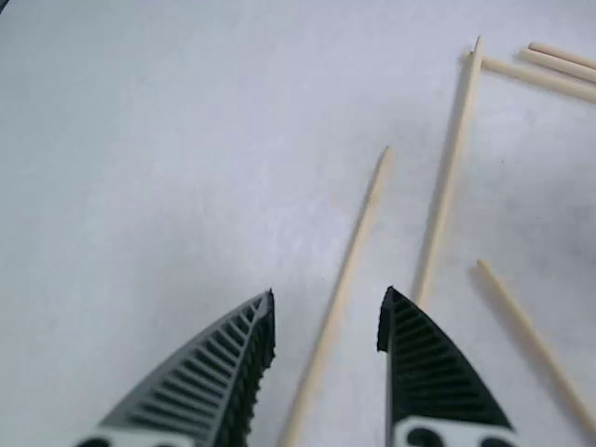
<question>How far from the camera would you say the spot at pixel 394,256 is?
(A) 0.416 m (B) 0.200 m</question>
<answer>B</answer>
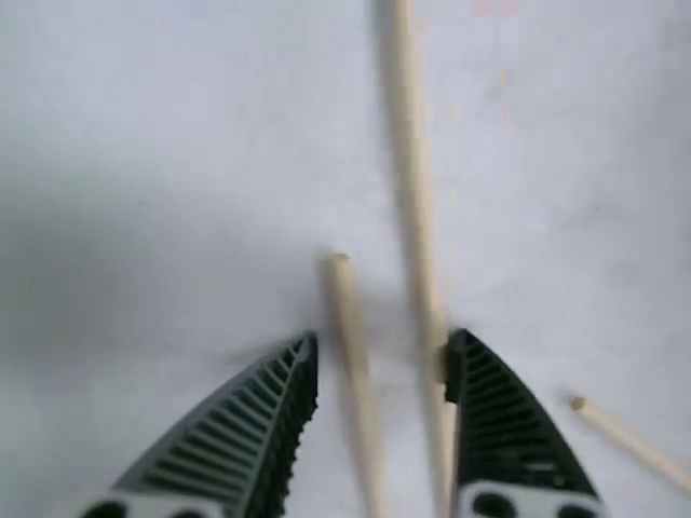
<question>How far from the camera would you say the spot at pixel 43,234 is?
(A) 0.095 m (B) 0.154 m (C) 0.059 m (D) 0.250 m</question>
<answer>A</answer>
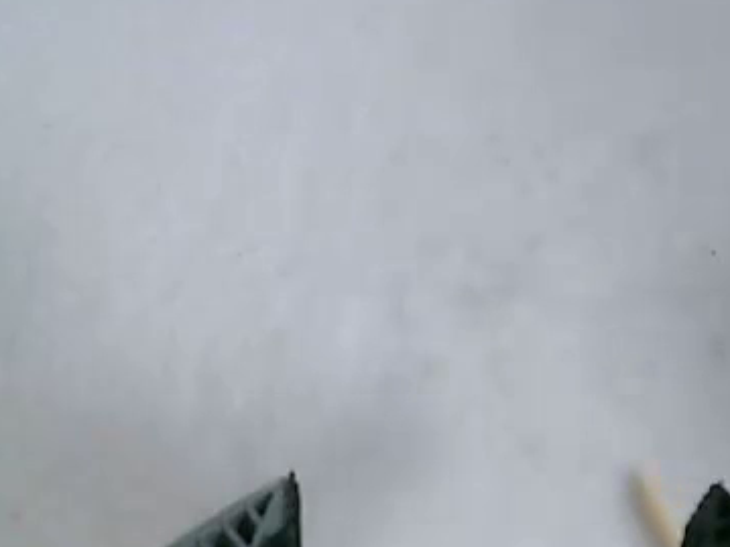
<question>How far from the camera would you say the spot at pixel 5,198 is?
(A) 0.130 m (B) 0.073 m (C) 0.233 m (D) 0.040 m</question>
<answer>C</answer>
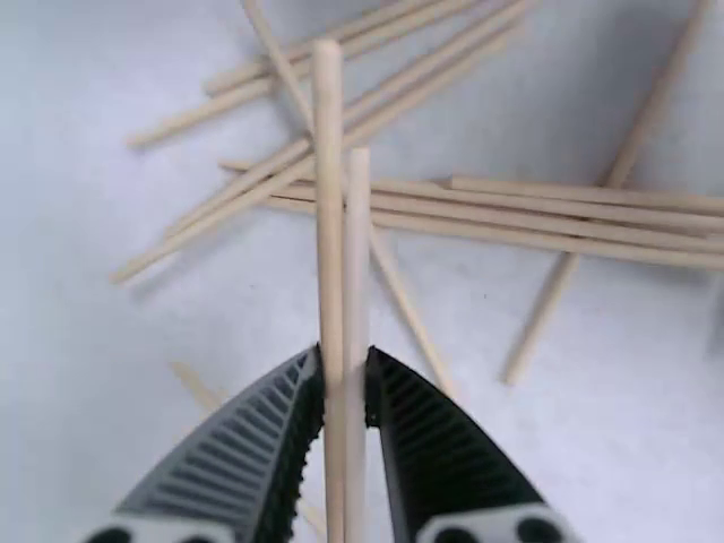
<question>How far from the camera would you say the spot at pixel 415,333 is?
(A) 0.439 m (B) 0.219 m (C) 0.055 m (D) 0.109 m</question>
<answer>B</answer>
